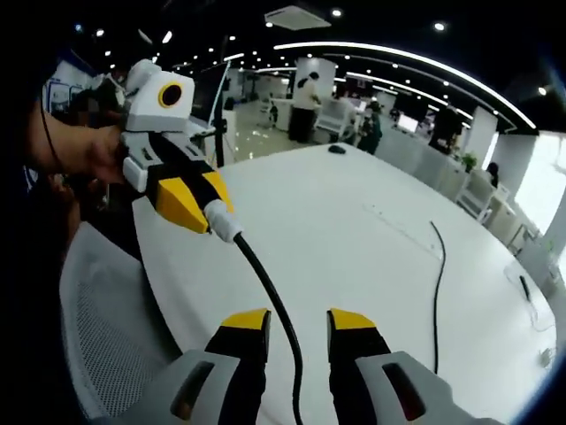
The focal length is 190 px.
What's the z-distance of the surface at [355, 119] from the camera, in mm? Approx. 2771 millimeters.
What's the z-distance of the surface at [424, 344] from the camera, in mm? Approx. 224 millimeters.
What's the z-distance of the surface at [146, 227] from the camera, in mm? Approx. 358 millimeters.
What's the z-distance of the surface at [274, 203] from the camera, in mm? Approx. 500 millimeters.
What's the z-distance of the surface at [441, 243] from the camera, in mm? Approx. 465 millimeters.
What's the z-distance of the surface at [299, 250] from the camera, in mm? Approx. 384 millimeters.
